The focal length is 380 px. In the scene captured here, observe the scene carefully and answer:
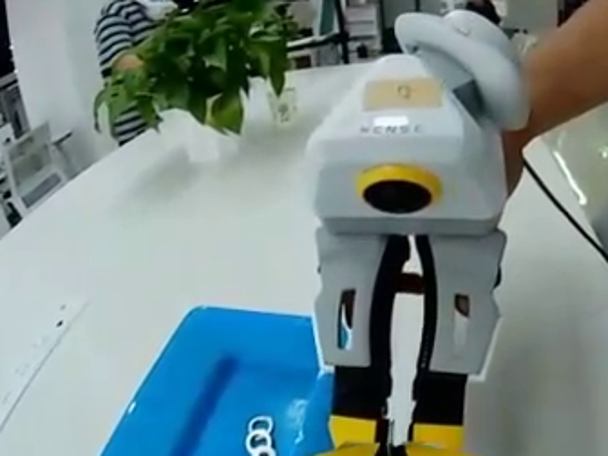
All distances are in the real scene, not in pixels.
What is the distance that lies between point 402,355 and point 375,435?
12.9 cm

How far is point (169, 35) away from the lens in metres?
0.61

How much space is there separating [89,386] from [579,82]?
0.45 meters

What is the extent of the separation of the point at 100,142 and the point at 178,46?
8.059 feet

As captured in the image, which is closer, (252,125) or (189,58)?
(189,58)

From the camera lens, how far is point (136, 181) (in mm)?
768

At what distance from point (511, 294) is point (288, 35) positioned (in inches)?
23.11

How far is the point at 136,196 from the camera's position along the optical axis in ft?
2.24

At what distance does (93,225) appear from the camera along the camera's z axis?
622 millimetres

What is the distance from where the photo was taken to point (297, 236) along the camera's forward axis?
434 millimetres

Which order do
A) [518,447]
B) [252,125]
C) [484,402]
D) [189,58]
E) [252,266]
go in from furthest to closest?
[252,125]
[189,58]
[252,266]
[484,402]
[518,447]

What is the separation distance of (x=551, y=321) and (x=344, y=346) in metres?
0.20

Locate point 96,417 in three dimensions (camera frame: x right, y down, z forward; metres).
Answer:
(-0.187, 0.149, 0.264)

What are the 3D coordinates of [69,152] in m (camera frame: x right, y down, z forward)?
(-1.851, -0.618, 2.538)

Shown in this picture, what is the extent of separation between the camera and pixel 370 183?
11.8cm

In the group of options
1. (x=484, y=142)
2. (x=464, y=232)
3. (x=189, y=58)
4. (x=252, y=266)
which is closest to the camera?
(x=484, y=142)

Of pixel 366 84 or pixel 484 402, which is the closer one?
pixel 366 84

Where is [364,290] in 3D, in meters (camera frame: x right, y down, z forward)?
(0.026, 0.027, 0.164)

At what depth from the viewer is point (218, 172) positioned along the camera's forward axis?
0.68 meters

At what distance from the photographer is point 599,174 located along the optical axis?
1977 mm

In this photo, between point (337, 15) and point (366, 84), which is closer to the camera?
point (366, 84)

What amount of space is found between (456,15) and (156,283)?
0.40 meters

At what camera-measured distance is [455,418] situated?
0.423 feet
